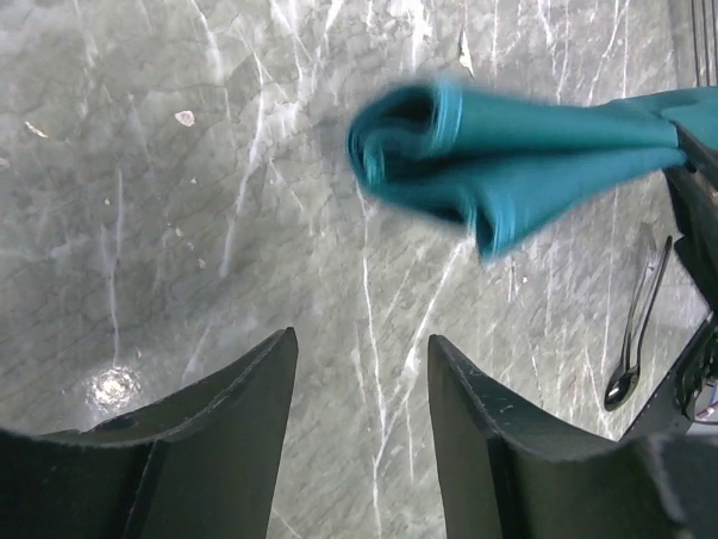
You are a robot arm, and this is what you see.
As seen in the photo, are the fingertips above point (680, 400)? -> Yes
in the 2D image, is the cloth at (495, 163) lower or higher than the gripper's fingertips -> Higher
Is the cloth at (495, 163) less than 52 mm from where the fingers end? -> No
